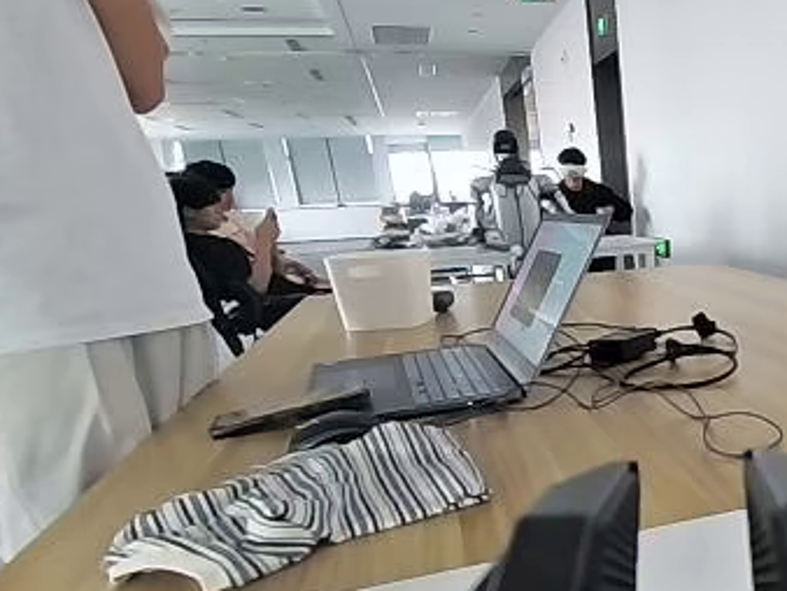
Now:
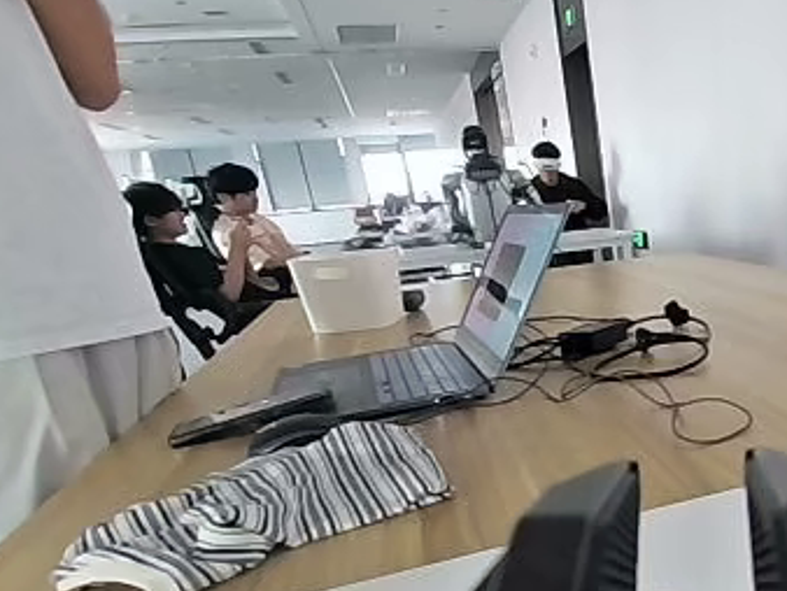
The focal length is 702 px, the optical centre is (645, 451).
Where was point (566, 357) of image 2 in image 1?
[596, 364]
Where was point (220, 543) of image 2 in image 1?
[268, 536]
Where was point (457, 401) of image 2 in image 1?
[490, 404]
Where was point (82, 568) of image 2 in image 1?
[133, 555]
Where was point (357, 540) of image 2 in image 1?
[398, 539]
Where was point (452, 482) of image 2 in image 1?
[490, 485]
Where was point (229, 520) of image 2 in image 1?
[278, 514]
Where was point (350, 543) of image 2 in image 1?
[392, 541]
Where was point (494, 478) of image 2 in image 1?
[529, 483]
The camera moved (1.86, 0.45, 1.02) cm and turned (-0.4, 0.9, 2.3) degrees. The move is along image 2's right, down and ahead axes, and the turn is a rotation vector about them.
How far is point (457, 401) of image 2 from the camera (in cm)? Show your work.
Same point in image 1: (490, 404)
Lens distortion: small
Without the rotation = (490, 404) rotated by (0.4, -0.9, -2.3) degrees = (476, 405)
Shift in x = 476 - 457 = 19 px
Pixels from centre = 476 - 645 = -169 px
Depth = (focal length * move right - pixels from centre * move ahead) / shift = (702 * 1.86 - (-169) * 1.02) / 19 = (1305.72 - (-172.38)) / 19 = 1478.1 / 19 = 77.8 cm
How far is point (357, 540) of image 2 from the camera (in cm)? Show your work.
Same point in image 1: (398, 539)
Lens distortion: small
Without the rotation = (398, 539) rotated by (0.4, -0.9, -2.3) degrees = (389, 545)
Shift in x = 389 - 357 = 32 px
Pixels from centre = 389 - 645 = -256 px
Depth = (focal length * move right - pixels from centre * move ahead) / shift = (702 * 1.86 - (-256) * 1.02) / 32 = (1305.72 - (-261.12)) / 32 = 1566.84 / 32 = 49.0 cm
